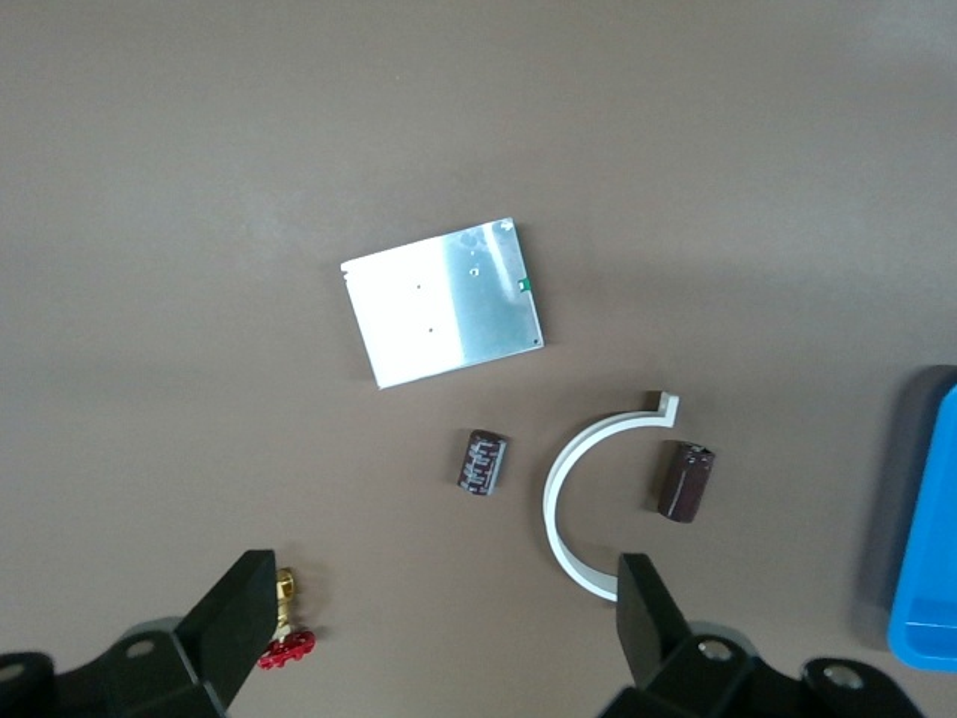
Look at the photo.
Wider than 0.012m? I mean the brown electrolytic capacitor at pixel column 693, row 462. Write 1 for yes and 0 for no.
1
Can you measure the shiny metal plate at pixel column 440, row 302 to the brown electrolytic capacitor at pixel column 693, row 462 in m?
0.238m.
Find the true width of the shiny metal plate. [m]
0.128m.
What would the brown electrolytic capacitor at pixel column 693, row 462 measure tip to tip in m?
0.065m.
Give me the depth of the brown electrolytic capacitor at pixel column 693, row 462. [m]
0.464m.
